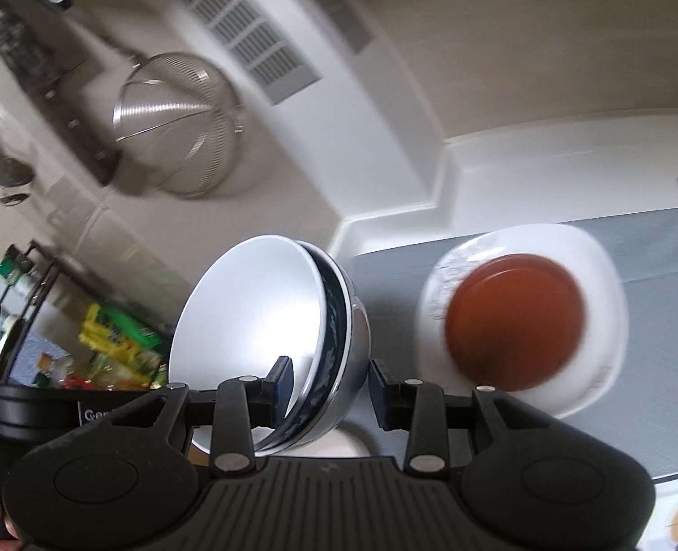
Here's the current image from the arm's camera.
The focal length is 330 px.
**Between the white bowl at (252, 326) and the metal strainer at (179, 124), which is nearer the lens?**
The white bowl.

**closest to cam between the white square plate at (605, 299) and the surface at (573, 219)?**
The white square plate at (605, 299).

**How far does the surface at (74, 182) lie from the point of view of this shot? Report lengths in metres.**
0.231 m.

**From the camera's point of view, how much farther is the surface at (406, 238) than the brown round plate at (516, 316)? Report lengths in metres.**
0.172 m.

**How far does the dark blue patterned bowl at (348, 344) lie from the point of view of this shot? Report lengths in metres.**
0.132 m.

**Which of the two, the surface at (315, 143) or the surface at (193, 220), is further from the camera?**
The surface at (315, 143).

